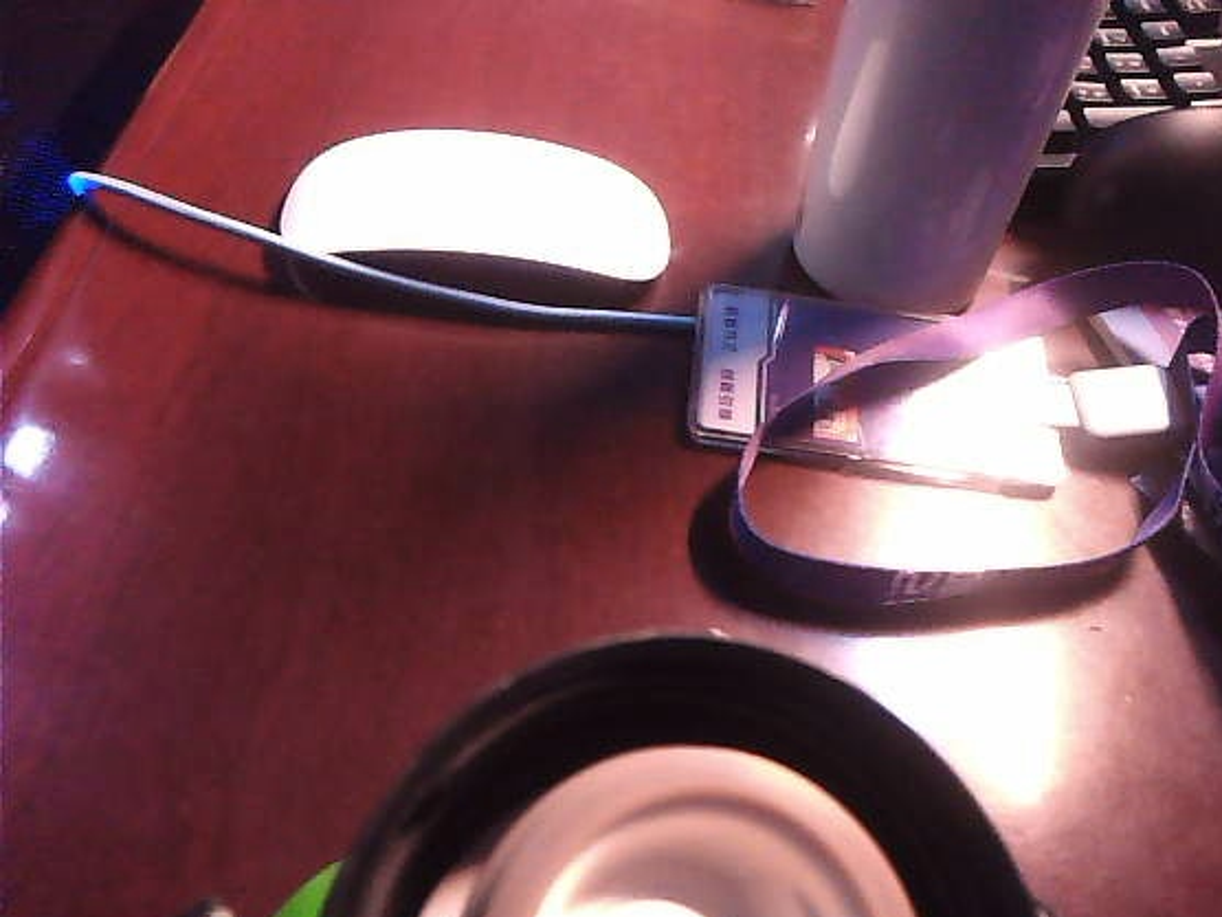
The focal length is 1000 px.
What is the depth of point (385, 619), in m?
0.224
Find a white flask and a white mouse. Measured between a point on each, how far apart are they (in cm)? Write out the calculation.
White flask: at (946, 89), depth: about 25.9 cm
White mouse: at (423, 203), depth: about 29.3 cm
Difference across the image: about 14.6 cm
Depth difference = 29.3 - 25.9 = 3.4 cm
Distance = sqrt(difference across the image^2 + depth difference^2) = sqrt(14.6^2 + 3.4^2) = 15.0 cm
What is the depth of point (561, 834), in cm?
9.0
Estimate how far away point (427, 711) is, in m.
0.211
